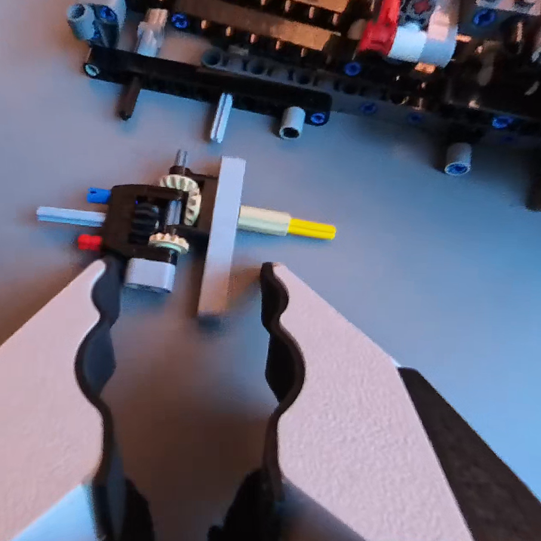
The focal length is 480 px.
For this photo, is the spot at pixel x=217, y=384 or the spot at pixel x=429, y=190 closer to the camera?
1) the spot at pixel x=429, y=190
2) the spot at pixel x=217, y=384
2

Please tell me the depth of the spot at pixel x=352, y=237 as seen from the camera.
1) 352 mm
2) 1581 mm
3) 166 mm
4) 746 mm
3

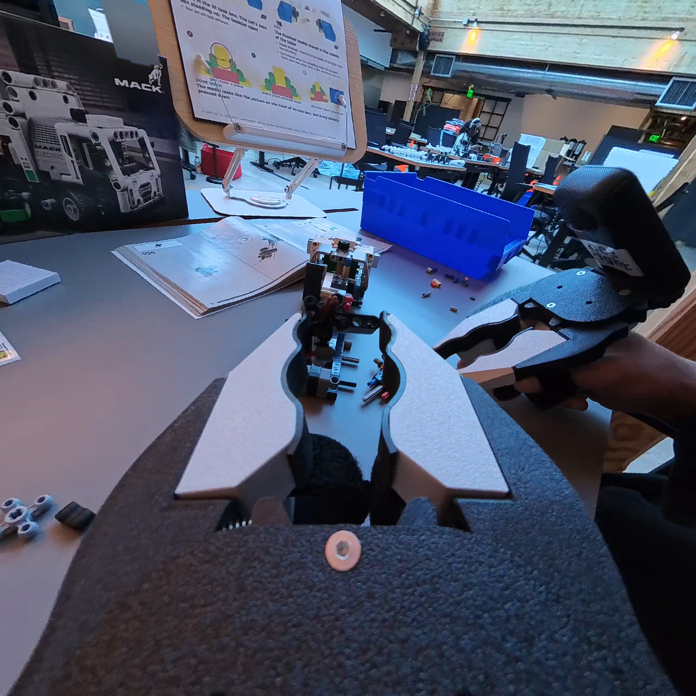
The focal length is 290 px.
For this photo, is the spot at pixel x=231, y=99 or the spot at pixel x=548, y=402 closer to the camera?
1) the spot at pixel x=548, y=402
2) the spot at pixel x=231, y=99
1

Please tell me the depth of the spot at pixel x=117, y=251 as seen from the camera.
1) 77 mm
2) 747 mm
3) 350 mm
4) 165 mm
3

